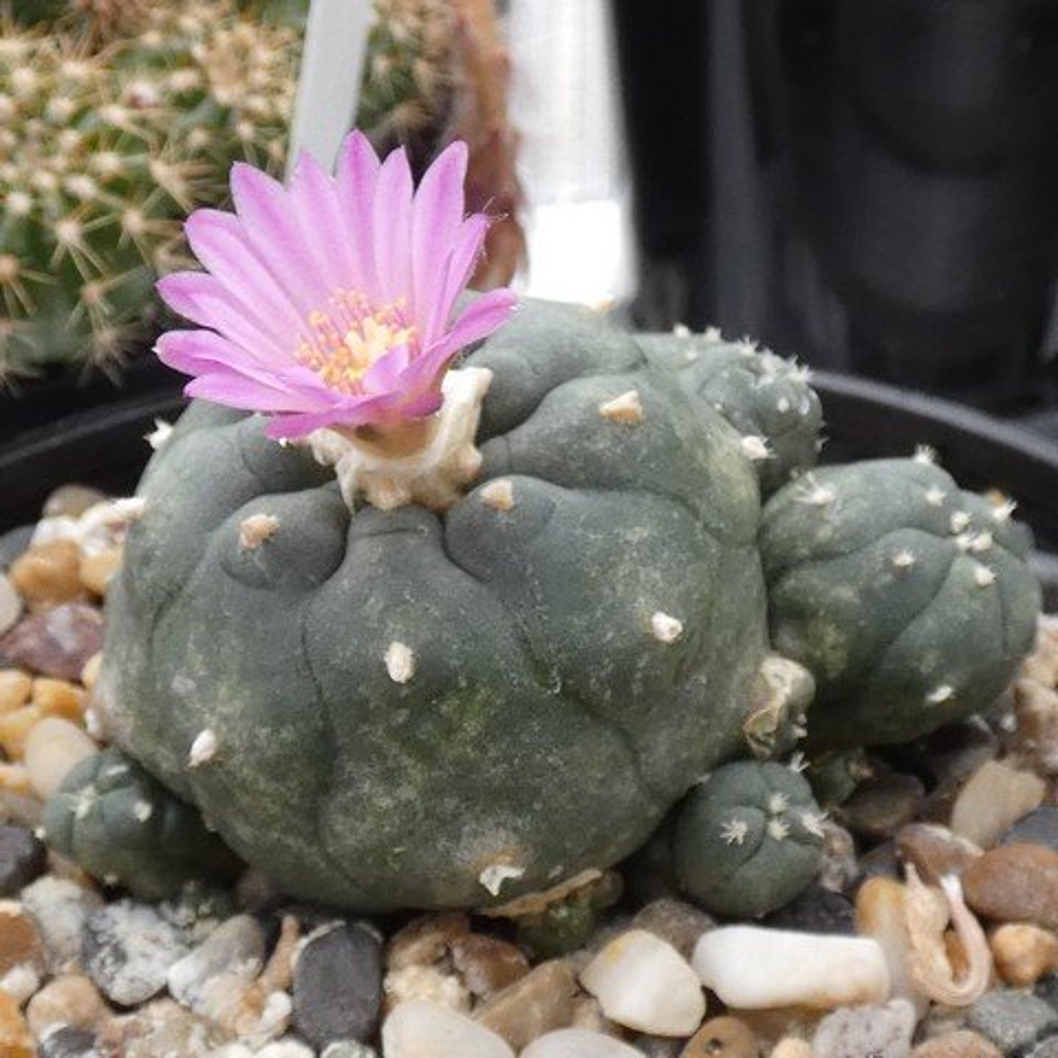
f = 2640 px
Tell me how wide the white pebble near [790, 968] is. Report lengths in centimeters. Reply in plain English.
Probably around 0.6 cm.
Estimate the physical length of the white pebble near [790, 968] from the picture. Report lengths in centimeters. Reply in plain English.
I'd say 1.5 cm.
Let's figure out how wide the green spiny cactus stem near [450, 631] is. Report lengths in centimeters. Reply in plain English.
Just about 5.0 cm.
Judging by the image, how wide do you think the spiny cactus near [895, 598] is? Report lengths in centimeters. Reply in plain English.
That'd be about 2.3 cm.
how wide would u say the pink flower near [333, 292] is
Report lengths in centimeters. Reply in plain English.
Maybe 2.6 cm.
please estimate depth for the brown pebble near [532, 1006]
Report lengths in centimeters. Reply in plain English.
It's about 20.6 cm away.
